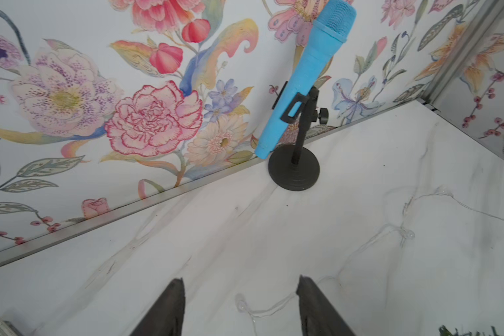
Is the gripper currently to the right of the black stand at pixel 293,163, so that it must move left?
No.
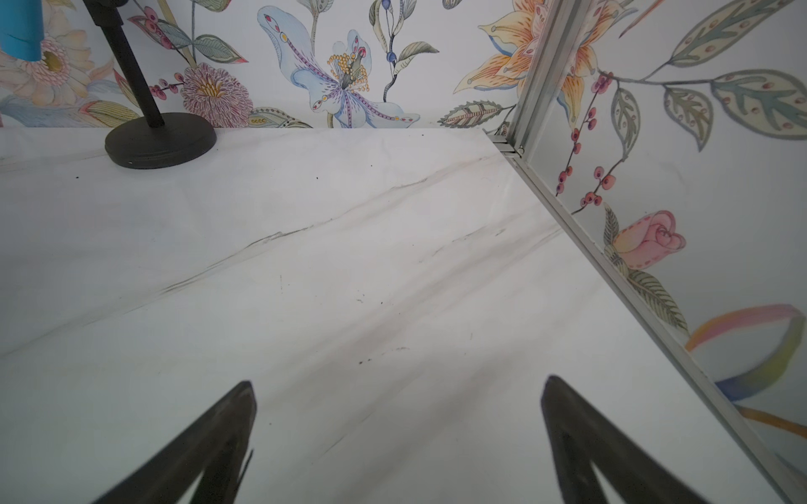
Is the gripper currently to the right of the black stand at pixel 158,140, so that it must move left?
Yes.
